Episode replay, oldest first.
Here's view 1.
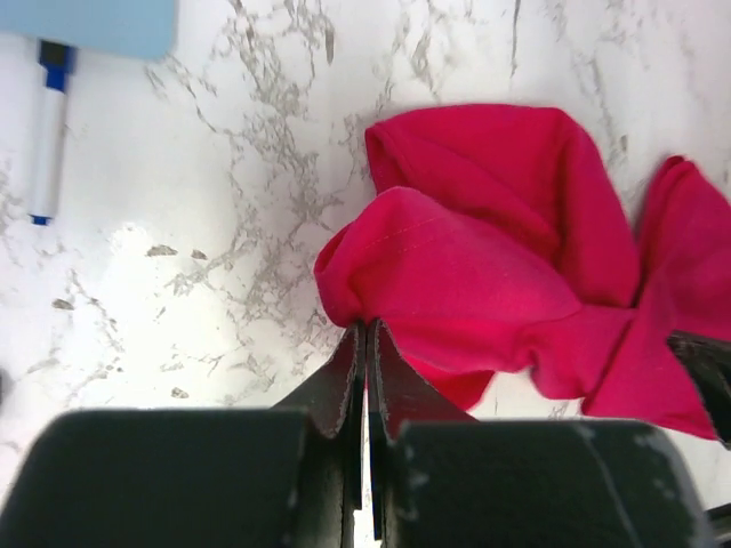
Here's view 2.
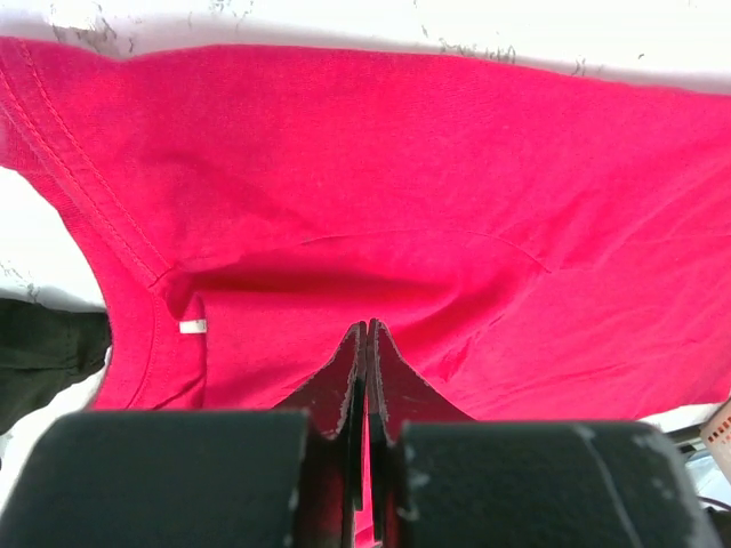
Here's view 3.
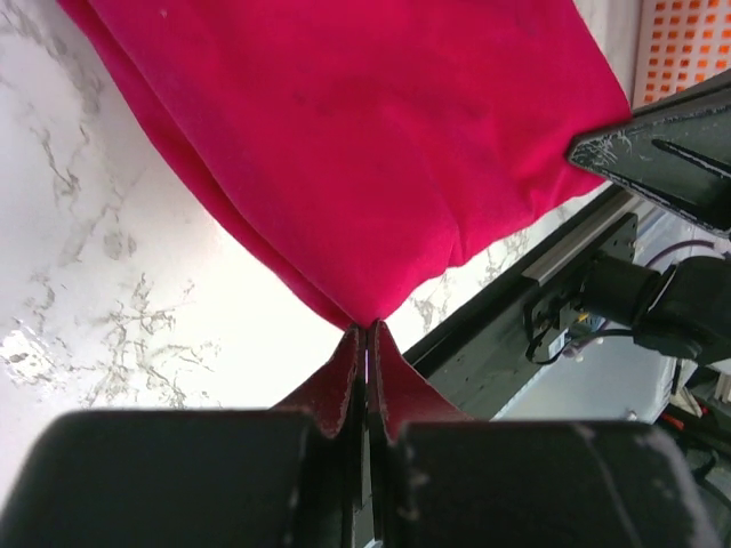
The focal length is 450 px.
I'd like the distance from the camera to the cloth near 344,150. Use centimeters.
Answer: 16.5 cm
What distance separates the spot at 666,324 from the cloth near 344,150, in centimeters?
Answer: 35.4 cm
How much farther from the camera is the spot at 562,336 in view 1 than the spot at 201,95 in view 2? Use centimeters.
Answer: 18.2 cm
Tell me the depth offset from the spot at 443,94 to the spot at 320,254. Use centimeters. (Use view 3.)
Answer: -5.2 cm
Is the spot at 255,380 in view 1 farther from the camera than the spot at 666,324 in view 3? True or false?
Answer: false
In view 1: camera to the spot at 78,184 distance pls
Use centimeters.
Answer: 24.7 cm
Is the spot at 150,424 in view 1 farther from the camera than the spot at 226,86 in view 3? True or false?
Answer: false
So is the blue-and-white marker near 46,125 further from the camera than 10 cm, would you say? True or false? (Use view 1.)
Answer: true
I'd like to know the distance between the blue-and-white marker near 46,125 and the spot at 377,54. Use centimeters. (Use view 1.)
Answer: 19.5 cm
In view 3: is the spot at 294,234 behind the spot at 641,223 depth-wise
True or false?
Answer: false
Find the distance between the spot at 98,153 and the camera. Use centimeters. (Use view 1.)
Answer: 24.8 cm
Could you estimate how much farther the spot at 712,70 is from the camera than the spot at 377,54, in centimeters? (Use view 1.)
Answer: 9.3 cm
